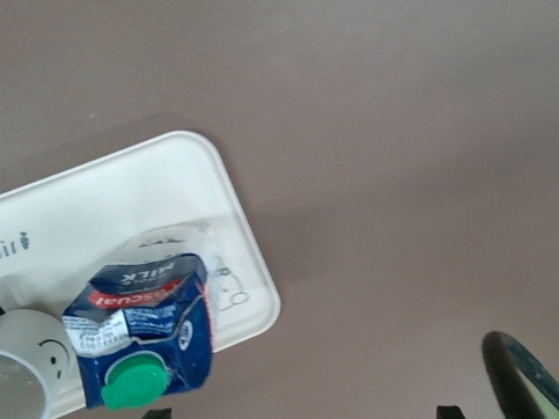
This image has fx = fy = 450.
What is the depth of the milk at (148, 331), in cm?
26.5
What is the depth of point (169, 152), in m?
0.41
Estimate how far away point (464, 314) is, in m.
0.54
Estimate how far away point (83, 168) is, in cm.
40.0
